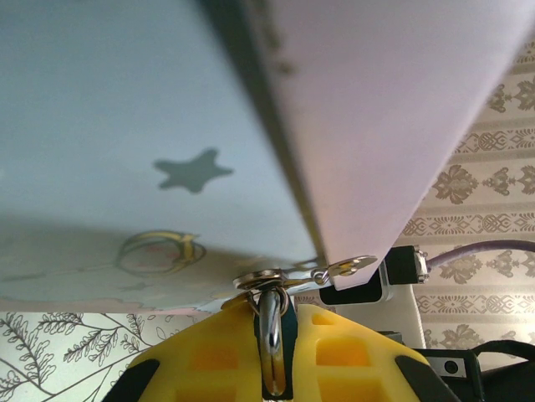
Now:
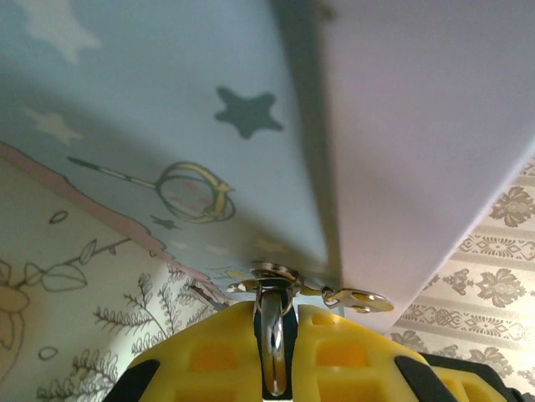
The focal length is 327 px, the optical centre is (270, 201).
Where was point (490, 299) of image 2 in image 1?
[451, 277]
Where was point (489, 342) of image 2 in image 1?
[459, 319]
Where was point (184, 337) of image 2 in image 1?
on the gripper
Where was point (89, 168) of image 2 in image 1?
moved
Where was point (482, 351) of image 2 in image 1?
[454, 330]
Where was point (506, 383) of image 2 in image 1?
[481, 356]
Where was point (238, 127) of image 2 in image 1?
moved
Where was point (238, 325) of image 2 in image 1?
on the gripper
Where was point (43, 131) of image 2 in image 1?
out of view
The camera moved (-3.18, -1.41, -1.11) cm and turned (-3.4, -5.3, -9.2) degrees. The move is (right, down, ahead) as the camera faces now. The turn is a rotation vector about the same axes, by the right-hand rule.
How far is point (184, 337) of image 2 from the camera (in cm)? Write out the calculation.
Match in image 1: it moves with the camera, so can't triangulate
Estimated depth ≈ 7.3 cm
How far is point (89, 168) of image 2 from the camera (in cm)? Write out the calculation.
Match in image 1: it moved, so can't triangulate
Estimated depth ≈ 5.5 cm
